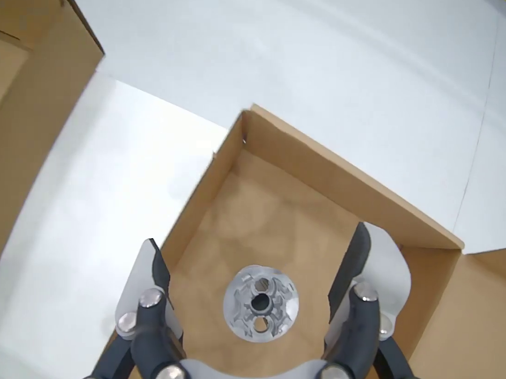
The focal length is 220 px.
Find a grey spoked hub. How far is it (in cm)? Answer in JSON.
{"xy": [261, 301], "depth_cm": 16.8}
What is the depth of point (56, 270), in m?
0.20
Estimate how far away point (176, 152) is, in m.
0.22
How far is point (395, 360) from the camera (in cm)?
7.5
